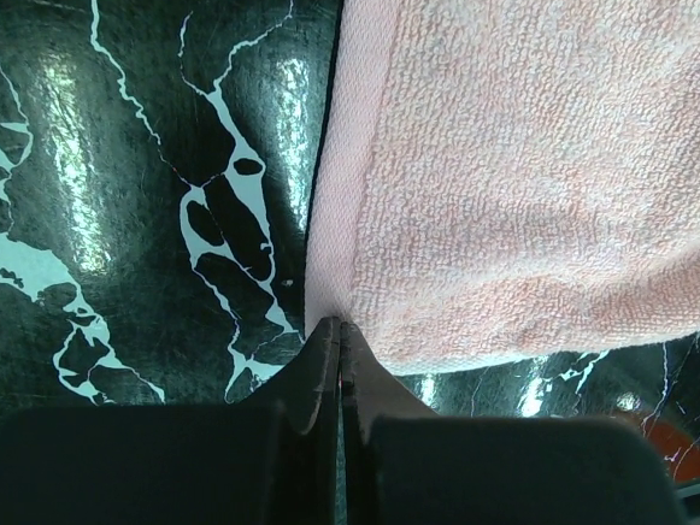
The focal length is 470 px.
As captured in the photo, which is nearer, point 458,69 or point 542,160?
point 458,69

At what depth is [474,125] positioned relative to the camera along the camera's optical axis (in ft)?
0.45

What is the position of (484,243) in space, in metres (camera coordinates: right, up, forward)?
(0.043, 0.006, 0.151)

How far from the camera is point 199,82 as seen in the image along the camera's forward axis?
113mm

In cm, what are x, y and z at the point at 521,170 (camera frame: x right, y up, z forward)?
(5.3, 2.9, 14.7)

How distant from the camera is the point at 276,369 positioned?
0.326 ft

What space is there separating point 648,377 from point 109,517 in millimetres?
255

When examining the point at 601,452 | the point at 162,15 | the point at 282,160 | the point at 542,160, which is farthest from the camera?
the point at 542,160

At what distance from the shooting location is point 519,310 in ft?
0.56

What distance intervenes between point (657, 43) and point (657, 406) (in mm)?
182

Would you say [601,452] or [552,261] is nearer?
[601,452]

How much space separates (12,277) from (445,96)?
0.12m

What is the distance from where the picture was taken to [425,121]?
13.2 centimetres

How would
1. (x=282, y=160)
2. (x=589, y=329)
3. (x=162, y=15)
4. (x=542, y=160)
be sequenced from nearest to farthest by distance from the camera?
(x=162, y=15) < (x=282, y=160) < (x=542, y=160) < (x=589, y=329)

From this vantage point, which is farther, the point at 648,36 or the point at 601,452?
the point at 648,36

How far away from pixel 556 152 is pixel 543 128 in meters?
0.01

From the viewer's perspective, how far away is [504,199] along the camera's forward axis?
0.15 m

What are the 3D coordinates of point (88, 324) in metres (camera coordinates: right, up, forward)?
(-0.073, -0.017, 0.130)

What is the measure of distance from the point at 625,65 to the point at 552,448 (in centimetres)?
14.8

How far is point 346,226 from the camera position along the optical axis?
138mm

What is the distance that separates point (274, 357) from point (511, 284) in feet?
0.28

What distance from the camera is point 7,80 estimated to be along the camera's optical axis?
0.334 feet

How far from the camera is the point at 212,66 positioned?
0.369ft
